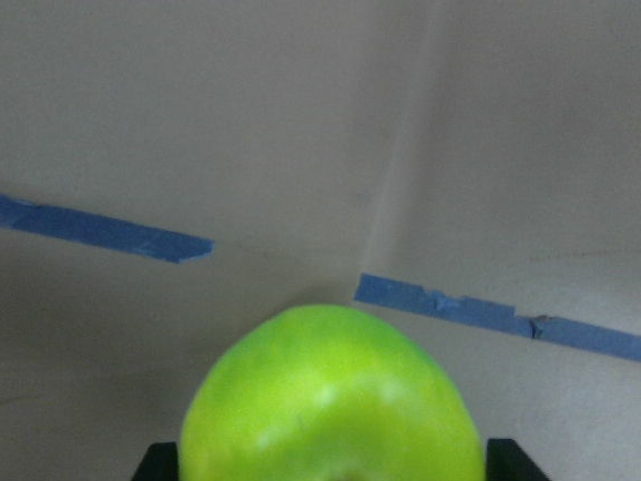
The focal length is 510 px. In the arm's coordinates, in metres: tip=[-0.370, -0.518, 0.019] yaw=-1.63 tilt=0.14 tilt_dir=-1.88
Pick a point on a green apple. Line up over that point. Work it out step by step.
Green apple: pixel (324, 426)
Where the gripper would land: (328, 452)
Error right in the picture ≈ -0.006 m
Error up in the picture ≈ 0.022 m
Picture right, in the arm's axes = (cos(yaw), sin(yaw)) = (cos(-1.63), sin(-1.63)) = (-0.059, -0.998)
Picture up, in the arm's axes = (-sin(yaw), cos(yaw)) = (0.998, -0.059)
Move = error right · picture right + error up · picture up = -0.006 · (-0.059, -0.998) + 0.022 · (0.998, -0.059) = (0.022, 0.005) m
Target = tip + move = (-0.370, -0.518) + (0.022, 0.005) = (-0.348, -0.513) m
Length of the move = √(0.022² + 0.005²) = 0.023 m
Already lined up (within 0.02 m)? 0.023 ≥ 0.02, so no
